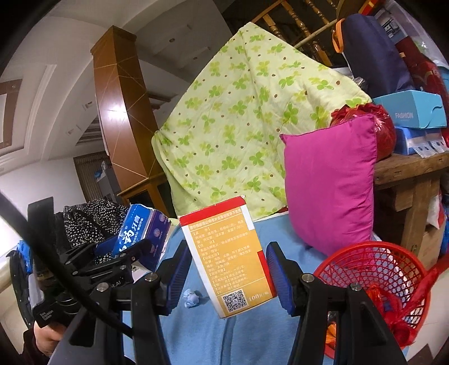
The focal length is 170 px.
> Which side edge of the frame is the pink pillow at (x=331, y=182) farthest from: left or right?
Left
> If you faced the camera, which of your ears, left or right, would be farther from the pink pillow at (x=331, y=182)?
Right
